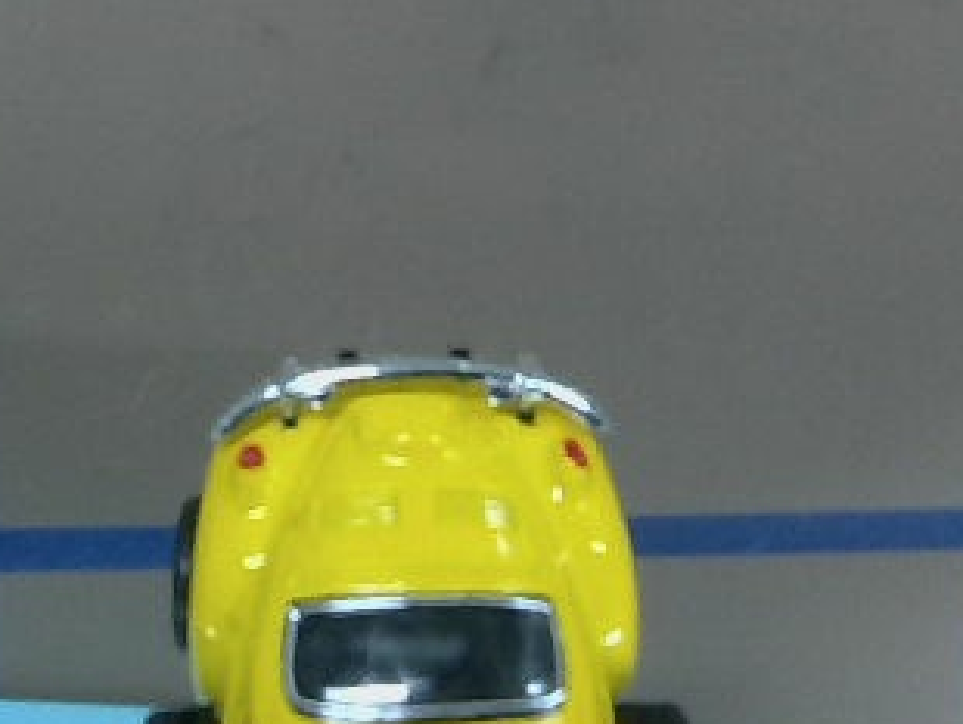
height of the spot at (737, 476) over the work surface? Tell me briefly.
Its height is 0.0cm.
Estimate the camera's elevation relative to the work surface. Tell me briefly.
The camera is at 31.1cm.
